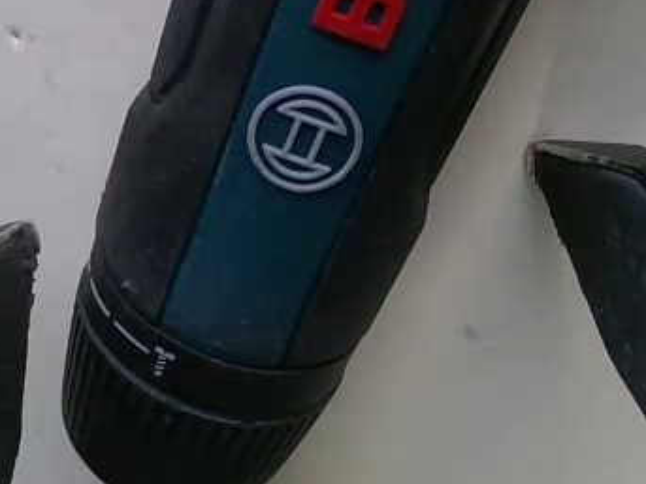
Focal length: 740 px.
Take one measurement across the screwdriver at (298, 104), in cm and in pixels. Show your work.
Physical span ≈ 3.5 cm
Opposite edges: (163, 37), (438, 174)
Span in the image = √((438 - 163)² + (174 - 37)²) = 307 px
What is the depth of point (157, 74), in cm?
8.6
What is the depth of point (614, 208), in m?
0.08
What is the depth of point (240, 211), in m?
0.08
